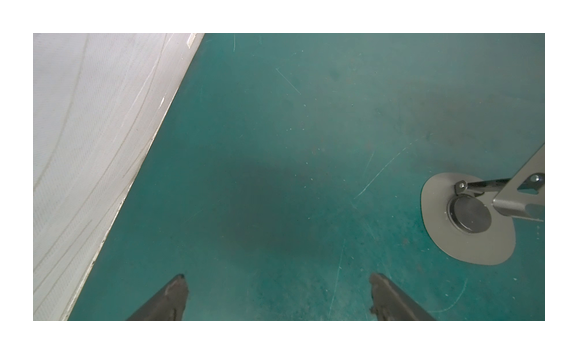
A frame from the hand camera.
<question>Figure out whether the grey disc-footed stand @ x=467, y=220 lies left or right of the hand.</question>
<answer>With the gripper as reference, the grey disc-footed stand @ x=467, y=220 sits to the right.</answer>
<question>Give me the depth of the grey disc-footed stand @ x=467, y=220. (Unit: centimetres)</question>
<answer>From the viewpoint of this photo, the grey disc-footed stand @ x=467, y=220 is 18.6 cm away.</answer>
